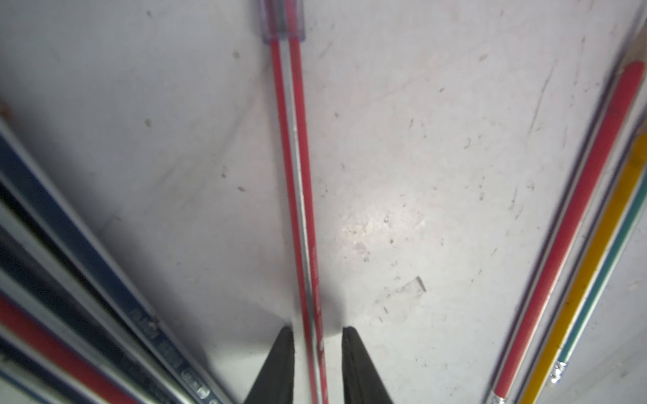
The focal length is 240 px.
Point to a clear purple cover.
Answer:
(284, 15)

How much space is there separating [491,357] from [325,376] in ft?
0.30

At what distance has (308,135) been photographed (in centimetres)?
7.3

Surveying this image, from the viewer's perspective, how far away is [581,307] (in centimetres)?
11.9

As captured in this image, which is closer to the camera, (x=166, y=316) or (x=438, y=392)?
(x=166, y=316)

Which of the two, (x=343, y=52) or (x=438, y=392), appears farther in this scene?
(x=438, y=392)

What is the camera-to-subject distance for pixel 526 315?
117 mm

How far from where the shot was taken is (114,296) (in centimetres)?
7.1

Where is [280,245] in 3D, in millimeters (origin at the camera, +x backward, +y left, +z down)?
(-82, 15, 14)

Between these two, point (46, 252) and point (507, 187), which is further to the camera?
point (507, 187)

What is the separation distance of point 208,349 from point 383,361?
0.08 m

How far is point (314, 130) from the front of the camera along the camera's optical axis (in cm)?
7.2

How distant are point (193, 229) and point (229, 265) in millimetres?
16

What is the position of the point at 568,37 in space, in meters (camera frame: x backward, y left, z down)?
(-0.079, -0.078, -0.049)

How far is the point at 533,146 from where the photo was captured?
9.0cm

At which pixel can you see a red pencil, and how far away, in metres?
(299, 177), 0.075 metres

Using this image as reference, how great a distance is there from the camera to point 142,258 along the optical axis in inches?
2.95

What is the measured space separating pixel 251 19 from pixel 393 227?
2.87 inches

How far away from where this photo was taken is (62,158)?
0.203 feet
